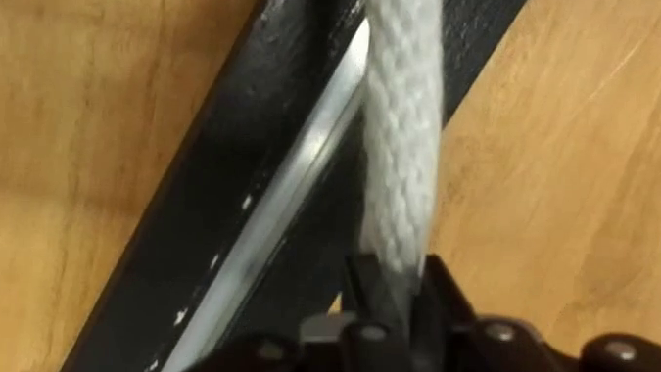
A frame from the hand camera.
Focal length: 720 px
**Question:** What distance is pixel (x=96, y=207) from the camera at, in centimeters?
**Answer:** 26.2 centimeters

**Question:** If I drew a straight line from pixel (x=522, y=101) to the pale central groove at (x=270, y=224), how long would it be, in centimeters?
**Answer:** 12.7 centimeters

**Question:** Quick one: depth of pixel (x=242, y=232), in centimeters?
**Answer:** 21.8 centimeters

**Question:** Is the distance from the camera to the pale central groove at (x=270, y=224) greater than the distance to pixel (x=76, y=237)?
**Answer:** nope

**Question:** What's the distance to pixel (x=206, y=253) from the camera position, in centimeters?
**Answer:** 21.8 centimeters

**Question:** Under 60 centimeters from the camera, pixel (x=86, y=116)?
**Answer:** yep

